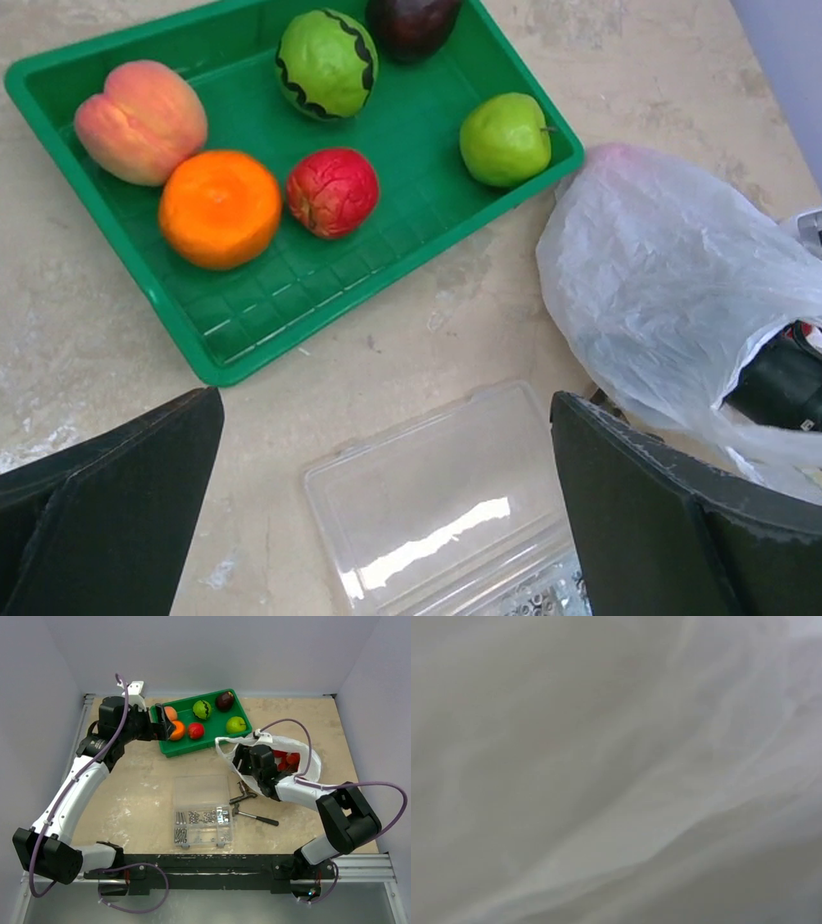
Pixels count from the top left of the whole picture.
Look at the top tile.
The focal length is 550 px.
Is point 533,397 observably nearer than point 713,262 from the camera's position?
No

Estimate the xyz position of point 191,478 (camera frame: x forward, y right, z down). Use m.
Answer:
(0.127, -0.050, 0.040)

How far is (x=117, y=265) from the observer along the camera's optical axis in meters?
0.391

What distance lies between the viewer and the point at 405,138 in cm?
49.8

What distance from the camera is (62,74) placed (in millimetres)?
358

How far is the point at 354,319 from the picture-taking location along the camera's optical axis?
1.443 ft

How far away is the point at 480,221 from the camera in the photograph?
16.88 inches

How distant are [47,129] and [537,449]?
1.386ft

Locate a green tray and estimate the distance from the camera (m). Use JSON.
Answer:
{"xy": [245, 295], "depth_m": 0.413}

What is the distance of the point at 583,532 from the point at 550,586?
36.5 cm

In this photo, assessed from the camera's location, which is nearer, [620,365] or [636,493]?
[636,493]

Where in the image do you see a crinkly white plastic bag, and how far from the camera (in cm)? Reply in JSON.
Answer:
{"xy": [658, 282], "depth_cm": 37.1}

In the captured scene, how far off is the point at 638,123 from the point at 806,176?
0.865ft

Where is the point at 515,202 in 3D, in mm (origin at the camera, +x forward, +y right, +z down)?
(446, 85, -85)

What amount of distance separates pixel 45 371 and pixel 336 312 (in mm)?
194

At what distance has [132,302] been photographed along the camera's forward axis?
15.27 inches

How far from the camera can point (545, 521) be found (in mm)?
449

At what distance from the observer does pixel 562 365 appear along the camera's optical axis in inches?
19.48
